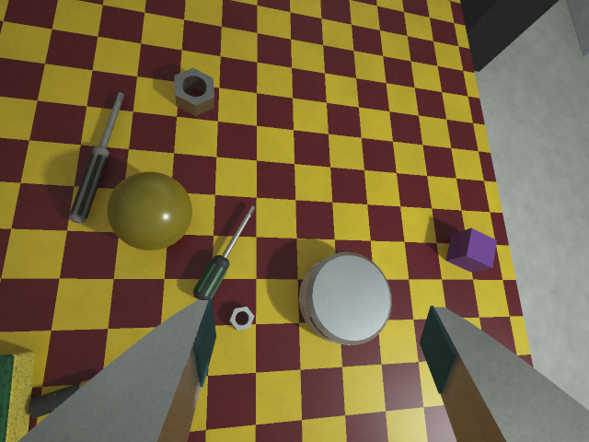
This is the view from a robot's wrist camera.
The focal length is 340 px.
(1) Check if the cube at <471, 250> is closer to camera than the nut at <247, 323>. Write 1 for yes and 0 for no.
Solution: 0
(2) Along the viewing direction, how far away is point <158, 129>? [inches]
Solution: It's about 13.8 inches away.
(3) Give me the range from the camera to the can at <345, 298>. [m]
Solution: 0.315 meters from the camera.
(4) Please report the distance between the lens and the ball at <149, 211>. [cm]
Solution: That's 26.2 centimeters.
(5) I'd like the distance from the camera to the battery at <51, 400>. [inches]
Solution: Roughly 10.1 inches.
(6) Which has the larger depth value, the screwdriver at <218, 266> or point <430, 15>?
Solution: Point <430, 15> is the farther one.
